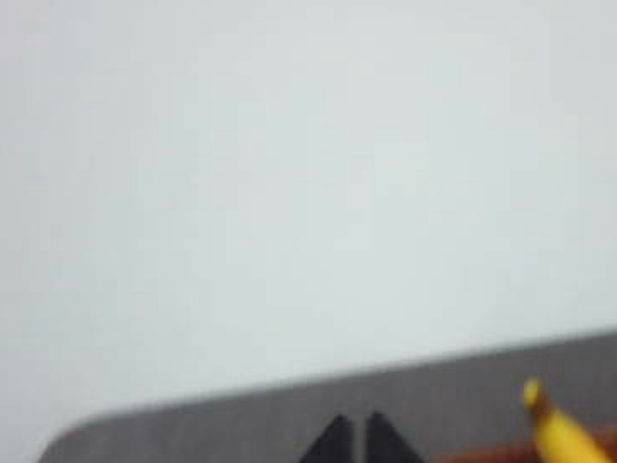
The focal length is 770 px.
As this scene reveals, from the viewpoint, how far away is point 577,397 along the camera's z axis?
680 millimetres

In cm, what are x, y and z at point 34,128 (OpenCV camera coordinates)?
(-24.3, -9.2, 71.1)

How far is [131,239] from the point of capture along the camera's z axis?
0.74 meters

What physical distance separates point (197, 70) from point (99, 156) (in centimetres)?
12.0

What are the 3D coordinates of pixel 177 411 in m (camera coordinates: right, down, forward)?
(-0.132, 0.182, 0.786)

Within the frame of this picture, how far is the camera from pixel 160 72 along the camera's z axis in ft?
2.30

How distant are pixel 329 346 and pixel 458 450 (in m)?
0.20

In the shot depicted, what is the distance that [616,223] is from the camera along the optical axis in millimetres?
768

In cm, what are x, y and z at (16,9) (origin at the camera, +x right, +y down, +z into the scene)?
(-24.7, -18.9, 68.2)

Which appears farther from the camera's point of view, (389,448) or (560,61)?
(560,61)

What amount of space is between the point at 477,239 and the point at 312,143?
0.19 metres

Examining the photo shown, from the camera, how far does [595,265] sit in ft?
2.56

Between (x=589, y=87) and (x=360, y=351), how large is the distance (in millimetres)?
346

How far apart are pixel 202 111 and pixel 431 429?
1.160 ft

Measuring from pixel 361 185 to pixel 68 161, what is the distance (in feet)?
0.89

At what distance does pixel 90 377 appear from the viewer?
784 millimetres

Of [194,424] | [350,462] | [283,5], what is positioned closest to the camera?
[350,462]

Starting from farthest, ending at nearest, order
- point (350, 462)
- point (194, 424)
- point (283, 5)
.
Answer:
point (194, 424) > point (283, 5) > point (350, 462)

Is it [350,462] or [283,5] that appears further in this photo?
[283,5]

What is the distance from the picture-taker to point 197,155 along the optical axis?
0.72m

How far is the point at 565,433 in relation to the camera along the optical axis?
0.47m

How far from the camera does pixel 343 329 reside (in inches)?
30.88

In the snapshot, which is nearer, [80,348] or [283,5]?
[283,5]
